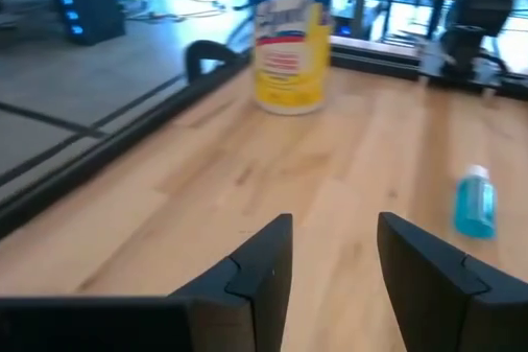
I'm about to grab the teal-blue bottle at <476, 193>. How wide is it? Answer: It's about 3.8cm across.
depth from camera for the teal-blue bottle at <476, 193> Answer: The teal-blue bottle at <476, 193> sits about 33.0cm away.
